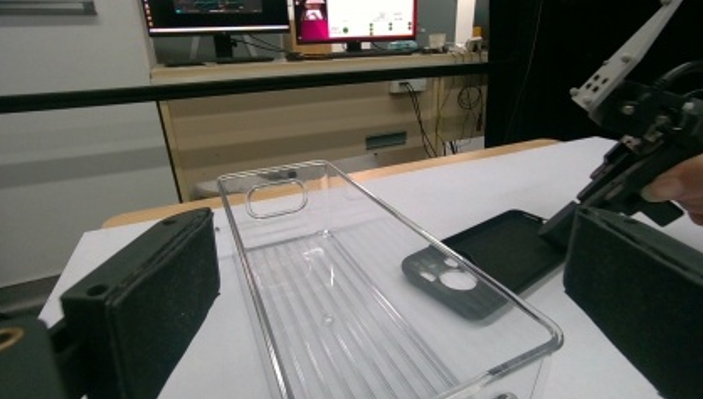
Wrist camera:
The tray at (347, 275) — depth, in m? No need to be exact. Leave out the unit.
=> 0.3
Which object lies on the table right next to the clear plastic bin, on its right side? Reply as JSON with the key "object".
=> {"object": "phone case"}
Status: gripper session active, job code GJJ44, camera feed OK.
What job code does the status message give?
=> The job code is GJJ44.
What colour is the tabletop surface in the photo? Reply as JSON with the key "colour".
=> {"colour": "white"}
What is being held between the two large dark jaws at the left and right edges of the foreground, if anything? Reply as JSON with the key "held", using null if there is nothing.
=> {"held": null}
